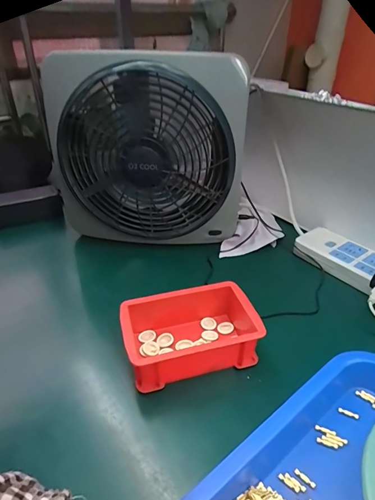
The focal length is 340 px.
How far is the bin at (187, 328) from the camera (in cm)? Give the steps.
Endpoints: (125, 352), (260, 317)
Real span: about 16.2 cm
Span in the image = sqrt((260 - 125)^2 + (352 - 317)^2) = 139 px
Distance from the camera = focal length * real span / span in the image = 340 * 16.2 / 139 = 39.6 cm
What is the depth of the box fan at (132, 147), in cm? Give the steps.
Endpoints: (47, 128), (245, 128)
Real span: about 31.9 cm
Span in the image = 245 - 47 = 198 px
Distance from the camera = focal length * real span / span in the image = 340 * 31.9 / 198 = 54.8 cm
